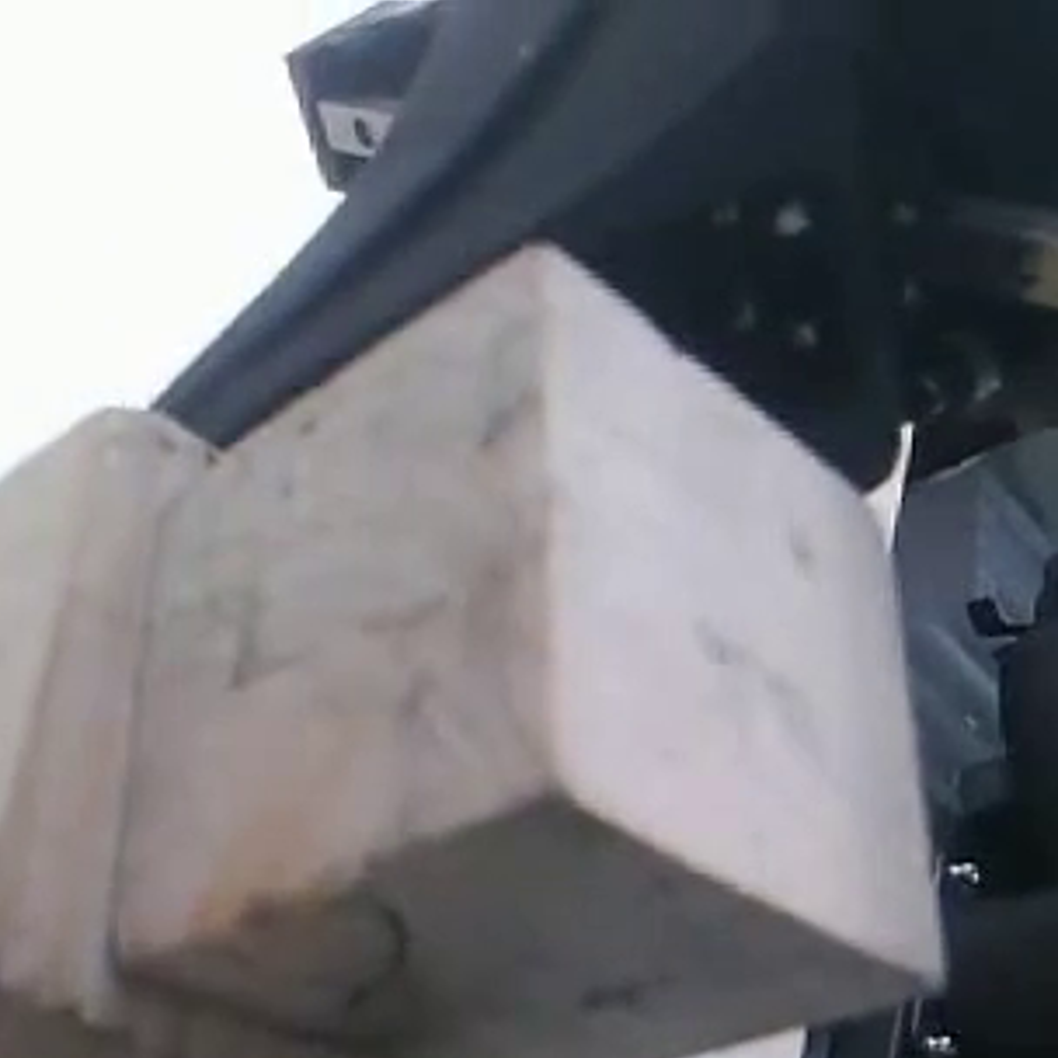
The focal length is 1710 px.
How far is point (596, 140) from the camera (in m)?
0.156
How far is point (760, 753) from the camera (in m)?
0.101
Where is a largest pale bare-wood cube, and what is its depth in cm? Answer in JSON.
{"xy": [523, 753], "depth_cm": 8.8}
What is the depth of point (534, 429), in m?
0.098
